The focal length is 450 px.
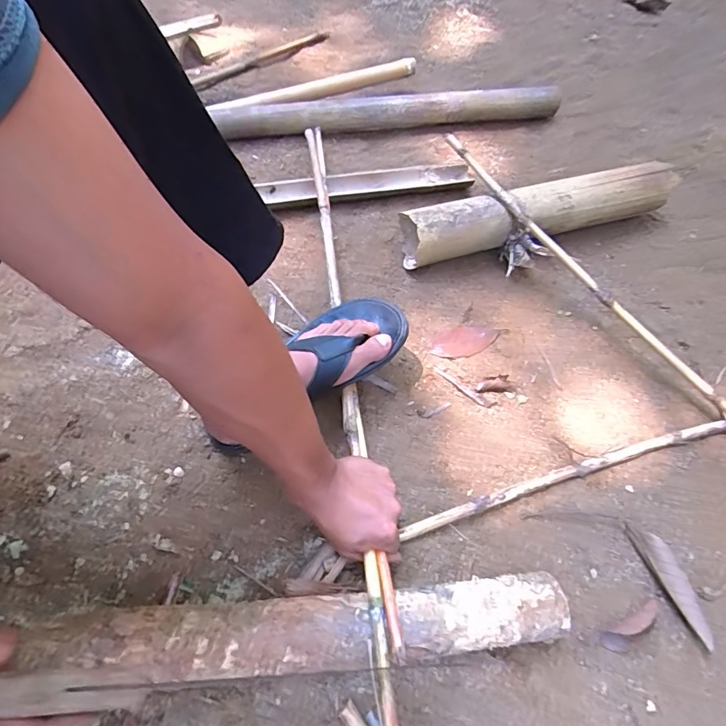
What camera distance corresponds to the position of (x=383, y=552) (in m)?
0.453

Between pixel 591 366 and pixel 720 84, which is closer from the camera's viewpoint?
pixel 591 366

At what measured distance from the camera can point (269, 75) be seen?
1.039m

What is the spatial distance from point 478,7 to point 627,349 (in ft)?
3.482

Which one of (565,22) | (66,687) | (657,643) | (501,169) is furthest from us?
(565,22)

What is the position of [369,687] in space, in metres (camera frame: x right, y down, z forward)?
(0.006, 0.318, 0.446)

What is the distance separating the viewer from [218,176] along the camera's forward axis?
311mm

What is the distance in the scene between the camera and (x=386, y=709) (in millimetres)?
375

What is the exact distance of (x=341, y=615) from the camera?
1.406 feet

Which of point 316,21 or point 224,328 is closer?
point 224,328

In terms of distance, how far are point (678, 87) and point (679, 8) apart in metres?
0.349

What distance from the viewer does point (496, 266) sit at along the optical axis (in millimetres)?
769

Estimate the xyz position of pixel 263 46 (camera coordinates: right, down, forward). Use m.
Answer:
(-0.258, -0.819, 1.165)

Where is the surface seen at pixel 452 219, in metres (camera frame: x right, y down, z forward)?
(0.139, -0.223, 0.704)

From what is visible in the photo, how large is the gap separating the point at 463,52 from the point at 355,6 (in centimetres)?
43.8

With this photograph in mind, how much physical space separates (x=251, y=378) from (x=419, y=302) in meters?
0.454

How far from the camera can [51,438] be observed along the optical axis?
0.584m

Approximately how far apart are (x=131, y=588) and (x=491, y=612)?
0.381 meters

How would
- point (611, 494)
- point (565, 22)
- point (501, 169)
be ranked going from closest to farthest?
point (611, 494) < point (501, 169) < point (565, 22)

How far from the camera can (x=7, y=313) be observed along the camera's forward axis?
0.668 m

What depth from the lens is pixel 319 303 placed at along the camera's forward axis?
0.707 meters

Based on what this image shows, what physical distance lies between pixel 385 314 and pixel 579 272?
317 mm

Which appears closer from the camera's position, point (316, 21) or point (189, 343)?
point (189, 343)
